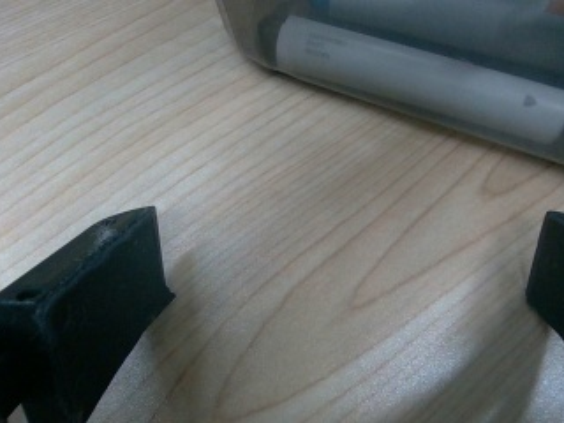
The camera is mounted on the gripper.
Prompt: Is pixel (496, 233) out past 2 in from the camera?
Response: Yes.

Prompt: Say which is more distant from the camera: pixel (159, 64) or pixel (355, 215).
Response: Pixel (159, 64).

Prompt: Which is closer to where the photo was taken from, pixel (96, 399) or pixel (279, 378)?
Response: Pixel (96, 399).

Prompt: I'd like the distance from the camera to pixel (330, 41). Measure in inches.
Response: About 4.2 in.

